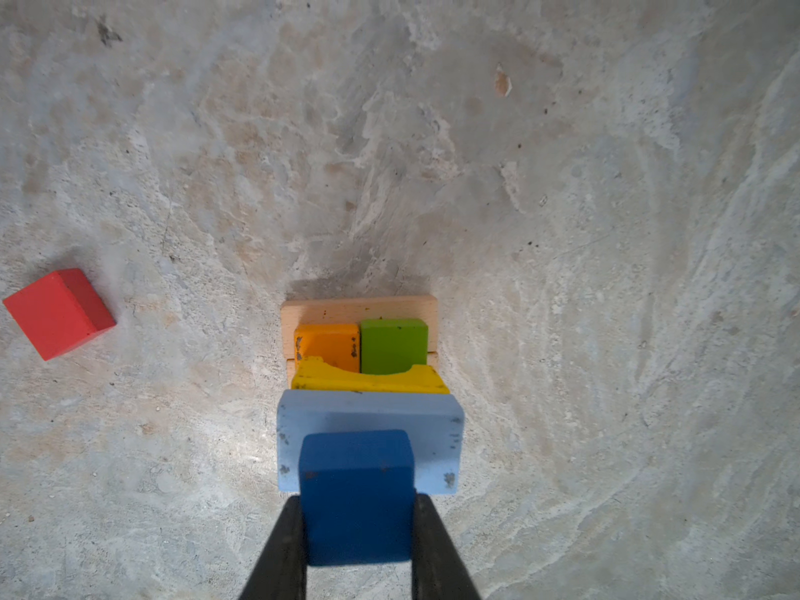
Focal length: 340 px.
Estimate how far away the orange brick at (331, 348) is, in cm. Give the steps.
Actual size ≈ 2.8 cm
Edges: (295, 348), (360, 348)
Apparent size = 360 − 295 = 65 px
Depth = focal length × actual size ÷ apparent size = 340 × 2.8 ÷ 65 = 14.6 cm
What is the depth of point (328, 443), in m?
0.092
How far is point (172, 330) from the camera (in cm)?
17.3
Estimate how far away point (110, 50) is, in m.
0.147
